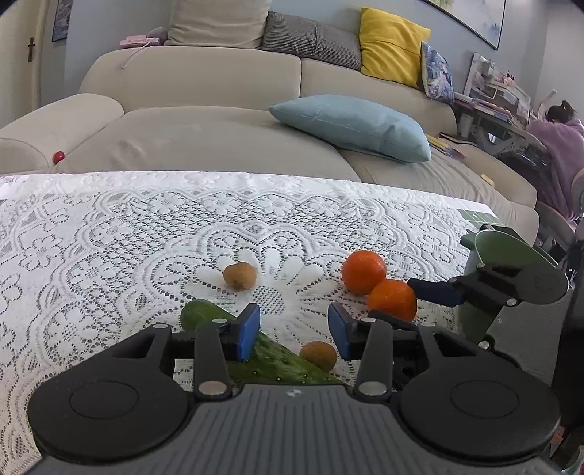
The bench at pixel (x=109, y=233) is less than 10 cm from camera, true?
No.
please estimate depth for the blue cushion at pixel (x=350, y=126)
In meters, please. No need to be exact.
0.65
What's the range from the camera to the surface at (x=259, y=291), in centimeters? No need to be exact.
24
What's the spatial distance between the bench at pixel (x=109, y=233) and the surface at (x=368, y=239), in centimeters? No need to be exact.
32
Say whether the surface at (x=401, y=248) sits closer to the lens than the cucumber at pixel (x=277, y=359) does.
No.
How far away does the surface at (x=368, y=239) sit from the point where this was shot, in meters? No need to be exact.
0.35
